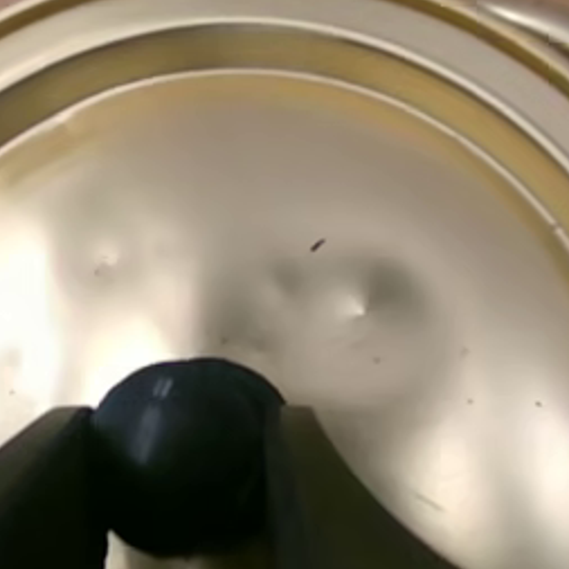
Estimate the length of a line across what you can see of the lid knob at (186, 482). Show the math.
Physical size: about 2.6 cm
Edge pixels: (186, 360), (186, 554)
Size in pixels = 554 - 360 = 194 px
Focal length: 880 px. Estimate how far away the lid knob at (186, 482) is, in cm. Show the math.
Depth = focal length * physical size / size in pixels = 880 * 2.6 / 194 = 11.8 cm
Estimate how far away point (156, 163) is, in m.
0.147
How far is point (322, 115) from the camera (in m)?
0.146
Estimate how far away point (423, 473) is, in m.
0.132
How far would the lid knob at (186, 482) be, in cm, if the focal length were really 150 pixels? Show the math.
Depth = focal length * physical size / size in pixels = 150 * 2.6 / 194 = 2.0 cm
